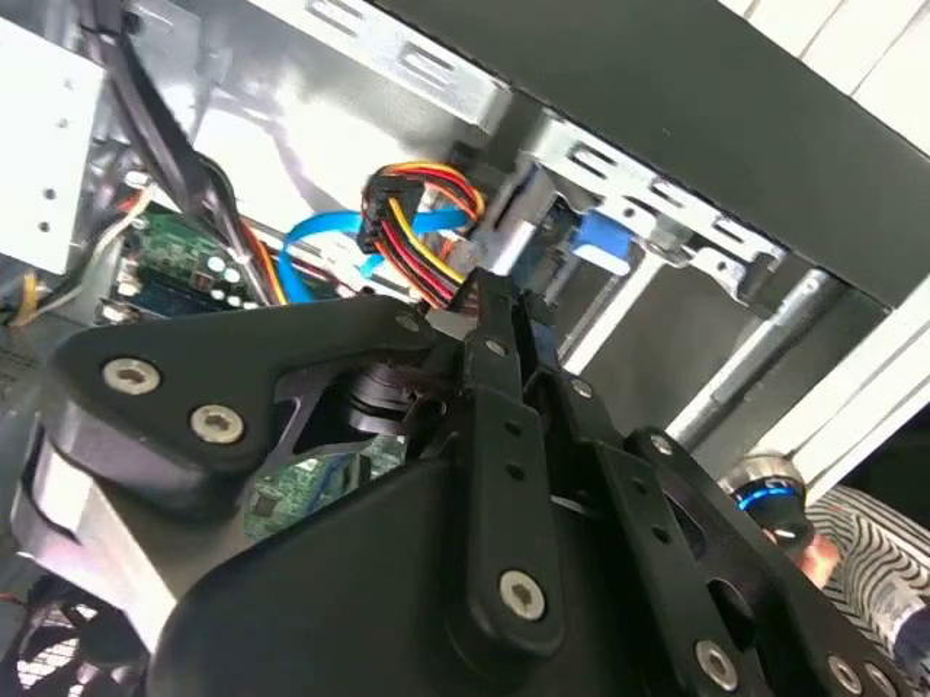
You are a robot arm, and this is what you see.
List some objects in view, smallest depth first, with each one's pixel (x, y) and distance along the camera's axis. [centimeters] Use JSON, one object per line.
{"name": "white metal plate", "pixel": [356, 29], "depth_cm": 12.6}
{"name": "white metal plate", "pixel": [51, 93], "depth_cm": 13.6}
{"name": "white metal plate", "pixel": [567, 150], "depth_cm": 14.4}
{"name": "multicolored power cable", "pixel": [398, 244], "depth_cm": 16.0}
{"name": "black cable bundle", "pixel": [195, 183], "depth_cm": 19.7}
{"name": "green circuit board", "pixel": [169, 246], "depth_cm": 30.9}
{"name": "black computer fan", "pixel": [108, 659], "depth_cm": 32.3}
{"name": "green circuit board", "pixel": [281, 500], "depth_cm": 41.5}

